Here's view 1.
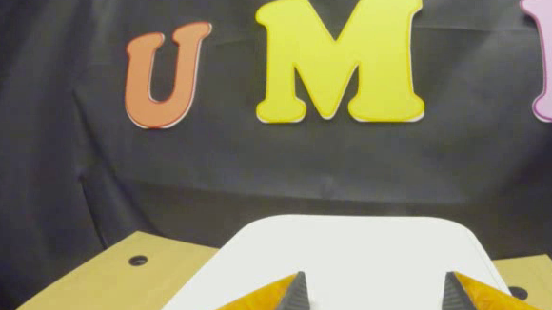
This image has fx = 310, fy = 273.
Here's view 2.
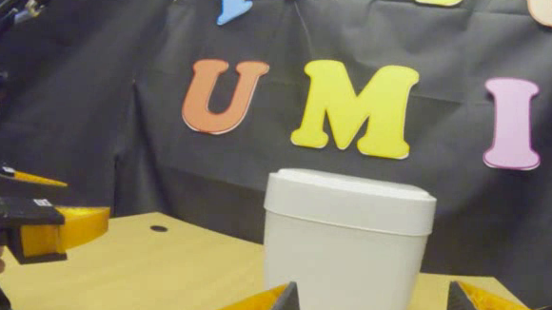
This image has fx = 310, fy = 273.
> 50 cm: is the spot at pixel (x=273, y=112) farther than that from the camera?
yes
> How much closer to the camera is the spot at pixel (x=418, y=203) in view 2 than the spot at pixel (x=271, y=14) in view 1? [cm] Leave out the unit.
32.0
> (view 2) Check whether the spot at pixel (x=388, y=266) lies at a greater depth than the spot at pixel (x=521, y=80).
no
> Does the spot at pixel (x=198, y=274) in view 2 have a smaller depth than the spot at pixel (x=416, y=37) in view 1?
no
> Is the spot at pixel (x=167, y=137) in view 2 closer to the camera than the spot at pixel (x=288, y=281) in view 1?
no
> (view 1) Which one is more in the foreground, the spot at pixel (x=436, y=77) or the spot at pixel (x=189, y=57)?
spot at pixel (x=436, y=77)
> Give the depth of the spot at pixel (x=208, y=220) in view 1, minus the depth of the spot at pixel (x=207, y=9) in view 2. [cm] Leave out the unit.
-39.5
